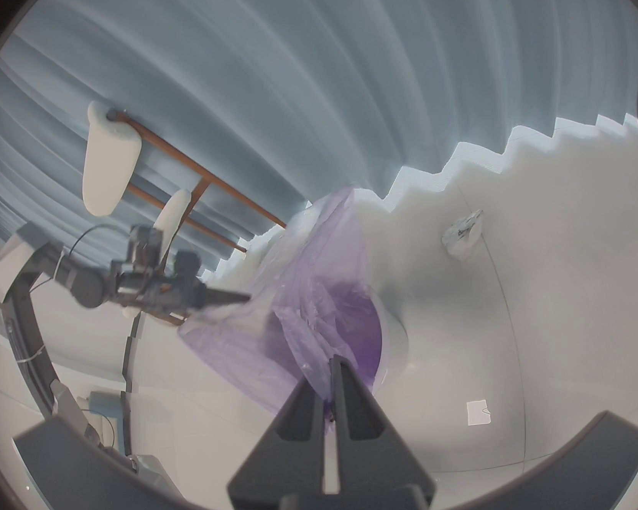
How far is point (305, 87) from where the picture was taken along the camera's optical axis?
33.1cm

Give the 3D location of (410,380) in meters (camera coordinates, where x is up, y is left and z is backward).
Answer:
(-0.271, -0.194, -0.351)

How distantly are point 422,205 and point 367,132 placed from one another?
25.2 centimetres

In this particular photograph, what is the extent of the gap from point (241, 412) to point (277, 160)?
83.8 centimetres

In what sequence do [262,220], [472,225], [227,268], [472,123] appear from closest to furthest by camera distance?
[472,225]
[472,123]
[262,220]
[227,268]

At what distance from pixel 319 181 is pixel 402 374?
579mm

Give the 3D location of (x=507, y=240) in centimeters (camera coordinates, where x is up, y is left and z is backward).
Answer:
(3.8, -42.9, -33.4)

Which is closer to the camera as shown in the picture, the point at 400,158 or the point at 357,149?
the point at 357,149

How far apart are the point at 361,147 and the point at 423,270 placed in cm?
33.6

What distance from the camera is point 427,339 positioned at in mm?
369

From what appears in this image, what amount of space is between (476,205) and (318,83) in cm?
46.9

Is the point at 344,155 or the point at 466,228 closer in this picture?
the point at 466,228

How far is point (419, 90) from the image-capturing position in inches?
11.88

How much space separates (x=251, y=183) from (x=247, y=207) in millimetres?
160

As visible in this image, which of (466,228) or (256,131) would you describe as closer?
(466,228)

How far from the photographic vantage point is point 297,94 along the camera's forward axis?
14.65 inches

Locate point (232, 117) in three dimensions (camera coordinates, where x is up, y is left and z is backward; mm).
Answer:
(321, 206, -391)

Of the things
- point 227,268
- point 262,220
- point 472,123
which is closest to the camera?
point 472,123

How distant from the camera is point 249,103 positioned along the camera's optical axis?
15.44 inches

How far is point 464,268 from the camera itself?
38.0cm

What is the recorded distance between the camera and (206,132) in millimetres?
474

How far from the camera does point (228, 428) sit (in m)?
0.565

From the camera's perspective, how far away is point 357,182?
2.054ft
